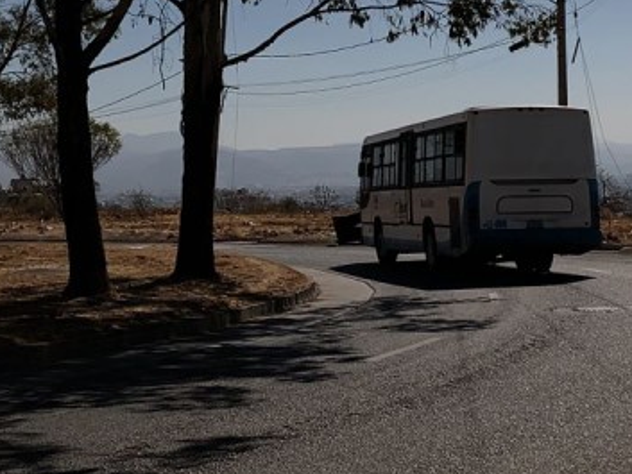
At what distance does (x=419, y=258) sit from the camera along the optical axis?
1322 inches

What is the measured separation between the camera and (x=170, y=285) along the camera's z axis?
20.3 metres

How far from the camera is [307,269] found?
27.5 metres

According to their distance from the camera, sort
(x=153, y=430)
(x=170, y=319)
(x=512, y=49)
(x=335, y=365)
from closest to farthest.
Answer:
(x=153, y=430) < (x=335, y=365) < (x=170, y=319) < (x=512, y=49)

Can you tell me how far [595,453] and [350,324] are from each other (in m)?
8.22

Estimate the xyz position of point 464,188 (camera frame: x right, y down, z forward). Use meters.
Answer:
(2.65, -0.86, 22.37)

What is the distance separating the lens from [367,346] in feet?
44.1

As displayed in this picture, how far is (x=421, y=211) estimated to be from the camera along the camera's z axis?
25.3m

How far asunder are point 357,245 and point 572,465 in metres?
31.7

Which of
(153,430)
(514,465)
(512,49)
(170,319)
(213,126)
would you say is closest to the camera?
(514,465)

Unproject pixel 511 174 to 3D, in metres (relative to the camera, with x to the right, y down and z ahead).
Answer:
(3.44, -1.11, 22.11)

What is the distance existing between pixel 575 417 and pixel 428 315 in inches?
305

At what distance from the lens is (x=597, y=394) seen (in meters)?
9.83

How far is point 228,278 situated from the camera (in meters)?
21.9

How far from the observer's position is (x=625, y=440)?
8061 mm

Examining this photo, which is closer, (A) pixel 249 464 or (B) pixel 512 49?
(A) pixel 249 464

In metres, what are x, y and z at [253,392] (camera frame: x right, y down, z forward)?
(-0.51, 1.27, 10.44)

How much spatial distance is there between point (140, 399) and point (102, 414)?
68cm

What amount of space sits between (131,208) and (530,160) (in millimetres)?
52696

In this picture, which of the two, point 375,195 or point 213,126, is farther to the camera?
point 375,195

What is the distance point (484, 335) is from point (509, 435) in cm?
571

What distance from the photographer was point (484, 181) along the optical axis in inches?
868

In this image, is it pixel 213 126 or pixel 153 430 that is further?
pixel 213 126
